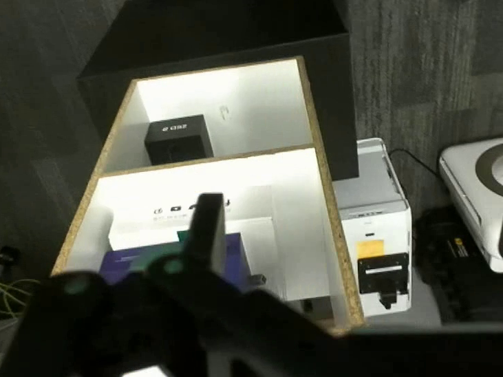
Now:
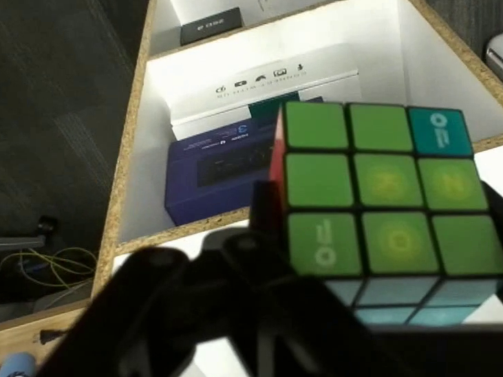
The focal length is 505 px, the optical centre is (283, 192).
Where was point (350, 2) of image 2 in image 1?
[276, 156]
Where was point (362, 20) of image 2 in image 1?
[287, 171]
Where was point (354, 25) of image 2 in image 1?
[279, 173]
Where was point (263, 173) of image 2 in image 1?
hidden
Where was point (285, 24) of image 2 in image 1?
[221, 164]
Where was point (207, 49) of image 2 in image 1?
[151, 176]
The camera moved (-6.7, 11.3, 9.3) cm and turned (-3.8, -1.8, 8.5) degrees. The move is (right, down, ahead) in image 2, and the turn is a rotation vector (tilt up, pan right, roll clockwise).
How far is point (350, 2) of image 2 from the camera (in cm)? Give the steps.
Match in image 1: (276, 156)
Lens distortion: small
Without the rotation = (276, 156) rotated by (3.8, 1.8, -8.5) degrees = (284, 123)
Parallax in y = 123 − 2 = 121 px
Pixels from centre = 123 − 192 = -69 px
Depth = (focal length × move down − pixels from centre × move ahead) / parallax = (505 × 11.3 − (-69) × 9.3) / 121 = (5706.5 − (-641.7)) / 121 = 6348.2 / 121 = 52.5 cm
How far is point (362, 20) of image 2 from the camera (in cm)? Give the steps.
Match in image 1: (287, 171)
Lens distortion: small
Without the rotation = (287, 171) rotated by (3.8, 1.8, -8.5) degrees = (297, 136)
Parallax in y = 136 − 20 = 116 px
Pixels from centre = 136 − 192 = -56 px
Depth = (focal length × move down − pixels from centre × move ahead) / parallax = (505 × 11.3 − (-56) × 9.3) / 116 = (5706.5 − (-520.8)) / 116 = 6227.3 / 116 = 53.7 cm
